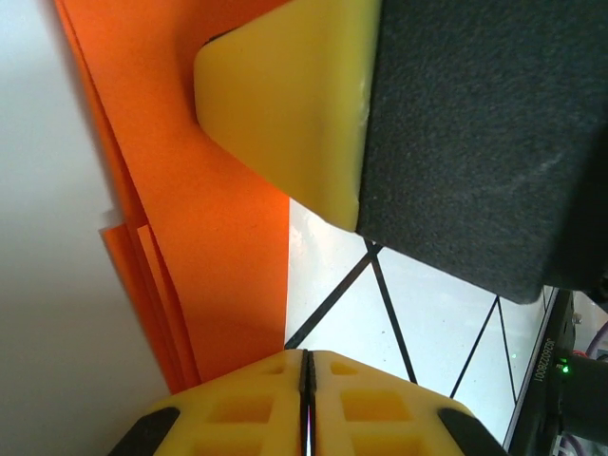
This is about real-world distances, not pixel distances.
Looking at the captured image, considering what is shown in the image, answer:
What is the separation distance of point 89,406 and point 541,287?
8.0cm

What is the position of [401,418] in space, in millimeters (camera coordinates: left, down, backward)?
(-17, 33, -65)

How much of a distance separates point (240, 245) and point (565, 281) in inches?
2.52

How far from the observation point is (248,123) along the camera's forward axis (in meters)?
0.063

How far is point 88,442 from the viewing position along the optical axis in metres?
0.066

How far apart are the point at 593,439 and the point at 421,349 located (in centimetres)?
23.6

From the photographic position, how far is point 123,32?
65 mm

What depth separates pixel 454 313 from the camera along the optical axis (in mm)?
179

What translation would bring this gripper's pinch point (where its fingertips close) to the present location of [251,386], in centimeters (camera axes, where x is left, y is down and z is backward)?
(1.1, -0.4, 2.2)

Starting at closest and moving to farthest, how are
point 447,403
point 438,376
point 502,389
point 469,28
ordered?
point 469,28, point 447,403, point 438,376, point 502,389

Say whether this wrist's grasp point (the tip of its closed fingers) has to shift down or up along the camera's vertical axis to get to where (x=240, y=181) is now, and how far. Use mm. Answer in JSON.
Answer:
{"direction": "up", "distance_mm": 45}

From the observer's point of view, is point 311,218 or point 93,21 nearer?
point 93,21

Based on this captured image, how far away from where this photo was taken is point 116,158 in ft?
0.220

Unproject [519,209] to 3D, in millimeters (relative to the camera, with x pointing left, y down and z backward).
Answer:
(-31, -3, -54)

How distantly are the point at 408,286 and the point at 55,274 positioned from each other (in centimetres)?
11.9

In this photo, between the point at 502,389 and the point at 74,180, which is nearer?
the point at 74,180

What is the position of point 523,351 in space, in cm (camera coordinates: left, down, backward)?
(-16.7, 9.2, -28.0)

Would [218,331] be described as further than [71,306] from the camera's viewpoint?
Yes

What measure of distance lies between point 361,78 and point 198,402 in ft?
0.193

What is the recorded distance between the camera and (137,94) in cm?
6.8

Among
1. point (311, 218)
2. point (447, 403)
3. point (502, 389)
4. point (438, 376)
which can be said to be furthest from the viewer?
point (502, 389)

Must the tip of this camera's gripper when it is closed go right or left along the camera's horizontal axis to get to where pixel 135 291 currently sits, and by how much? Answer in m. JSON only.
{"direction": "left", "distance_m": 0.033}

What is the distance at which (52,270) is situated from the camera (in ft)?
0.199

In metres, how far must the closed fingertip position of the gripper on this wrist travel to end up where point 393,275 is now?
0.057

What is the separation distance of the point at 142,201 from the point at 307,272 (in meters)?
0.049

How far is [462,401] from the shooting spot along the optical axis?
0.191 m

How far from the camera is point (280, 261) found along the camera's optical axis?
0.313 ft
